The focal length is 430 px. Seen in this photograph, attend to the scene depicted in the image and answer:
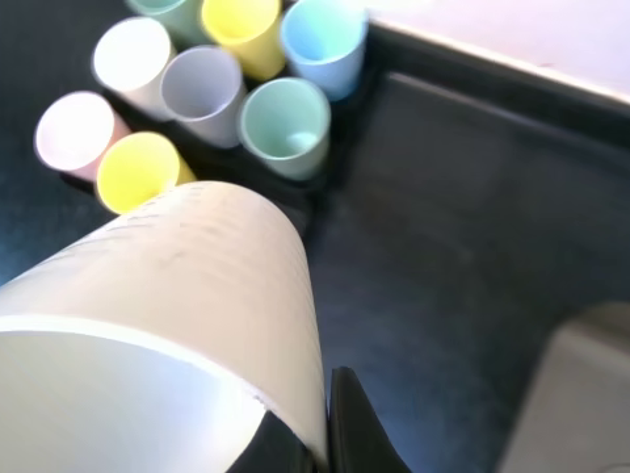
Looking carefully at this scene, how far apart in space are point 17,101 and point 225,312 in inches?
22.73

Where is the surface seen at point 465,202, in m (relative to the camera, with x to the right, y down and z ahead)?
(0.144, -0.032, 0.408)

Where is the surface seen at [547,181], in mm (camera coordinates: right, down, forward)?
(222, -52, 403)

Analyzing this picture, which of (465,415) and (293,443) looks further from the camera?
(465,415)

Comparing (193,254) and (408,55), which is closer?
(193,254)

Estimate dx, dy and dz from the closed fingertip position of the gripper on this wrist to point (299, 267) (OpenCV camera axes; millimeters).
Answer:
(-7, -22, 36)

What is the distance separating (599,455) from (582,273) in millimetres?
152

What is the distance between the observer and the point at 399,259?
403 millimetres

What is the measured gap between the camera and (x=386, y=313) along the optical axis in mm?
394

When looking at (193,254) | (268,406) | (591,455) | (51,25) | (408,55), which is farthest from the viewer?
(51,25)

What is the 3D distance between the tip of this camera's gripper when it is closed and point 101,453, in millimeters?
69

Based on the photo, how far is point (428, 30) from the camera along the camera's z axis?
406 mm

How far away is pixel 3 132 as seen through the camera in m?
0.508

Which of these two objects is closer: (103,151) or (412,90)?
(103,151)

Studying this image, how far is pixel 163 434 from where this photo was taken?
128 mm

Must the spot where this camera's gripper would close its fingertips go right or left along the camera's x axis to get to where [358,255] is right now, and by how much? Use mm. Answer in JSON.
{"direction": "right", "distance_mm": 40}

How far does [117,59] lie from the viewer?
0.404 meters

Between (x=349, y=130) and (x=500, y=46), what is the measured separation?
15.7cm

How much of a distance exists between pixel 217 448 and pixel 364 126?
366mm

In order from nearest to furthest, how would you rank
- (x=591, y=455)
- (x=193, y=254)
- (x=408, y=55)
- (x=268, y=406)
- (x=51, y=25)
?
(x=268, y=406) → (x=193, y=254) → (x=591, y=455) → (x=408, y=55) → (x=51, y=25)

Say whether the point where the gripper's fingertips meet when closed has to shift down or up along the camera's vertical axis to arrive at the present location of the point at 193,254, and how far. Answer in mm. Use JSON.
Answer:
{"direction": "up", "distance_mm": 28}

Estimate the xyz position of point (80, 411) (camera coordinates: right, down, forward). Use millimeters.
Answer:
(-64, 48, 118)

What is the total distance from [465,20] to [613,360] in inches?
12.85

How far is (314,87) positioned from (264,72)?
0.054 metres

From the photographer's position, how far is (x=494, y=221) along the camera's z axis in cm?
40.0

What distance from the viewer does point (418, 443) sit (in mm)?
365

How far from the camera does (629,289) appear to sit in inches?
14.65
